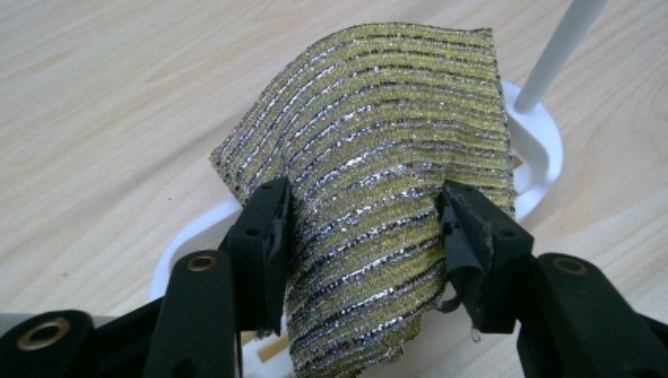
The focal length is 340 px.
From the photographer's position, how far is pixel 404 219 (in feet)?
0.279

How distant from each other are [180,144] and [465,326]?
0.515ft

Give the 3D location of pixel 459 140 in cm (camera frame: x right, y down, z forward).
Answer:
(3.7, -1.4, 10.0)

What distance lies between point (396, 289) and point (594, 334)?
0.038m

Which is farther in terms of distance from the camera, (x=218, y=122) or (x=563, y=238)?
(x=218, y=122)

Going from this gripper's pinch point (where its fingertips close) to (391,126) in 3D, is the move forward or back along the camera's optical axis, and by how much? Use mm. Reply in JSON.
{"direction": "back", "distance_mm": 20}

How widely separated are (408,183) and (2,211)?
206mm

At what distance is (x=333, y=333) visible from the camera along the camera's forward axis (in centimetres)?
8.1

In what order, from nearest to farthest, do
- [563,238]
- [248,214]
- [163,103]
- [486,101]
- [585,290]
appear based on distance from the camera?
[585,290], [248,214], [486,101], [563,238], [163,103]

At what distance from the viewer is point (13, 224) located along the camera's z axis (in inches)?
6.66

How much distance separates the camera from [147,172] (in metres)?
0.172

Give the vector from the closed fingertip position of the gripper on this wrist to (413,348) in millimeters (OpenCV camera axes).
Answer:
(21, 53, 16)

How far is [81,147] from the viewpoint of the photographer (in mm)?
182

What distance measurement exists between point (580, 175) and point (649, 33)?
0.091 metres

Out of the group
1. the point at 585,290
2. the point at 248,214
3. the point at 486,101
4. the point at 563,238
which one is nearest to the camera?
the point at 585,290

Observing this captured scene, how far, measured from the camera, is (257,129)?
0.122 m

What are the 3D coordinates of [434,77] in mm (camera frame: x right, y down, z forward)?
(30, -34, 103)

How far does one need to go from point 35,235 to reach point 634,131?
11.20 inches

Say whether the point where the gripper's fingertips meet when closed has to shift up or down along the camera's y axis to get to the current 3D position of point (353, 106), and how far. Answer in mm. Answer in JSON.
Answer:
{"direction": "up", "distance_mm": 31}

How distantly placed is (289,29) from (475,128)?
13.8 centimetres

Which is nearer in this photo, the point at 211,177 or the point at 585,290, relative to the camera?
the point at 585,290

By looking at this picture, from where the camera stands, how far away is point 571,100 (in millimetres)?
161

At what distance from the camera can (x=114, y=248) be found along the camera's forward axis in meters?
0.159

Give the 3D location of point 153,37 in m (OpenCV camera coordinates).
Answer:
(-0.110, -0.093, 0.207)

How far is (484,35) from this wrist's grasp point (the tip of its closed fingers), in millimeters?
74

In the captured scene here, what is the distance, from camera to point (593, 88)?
0.162m
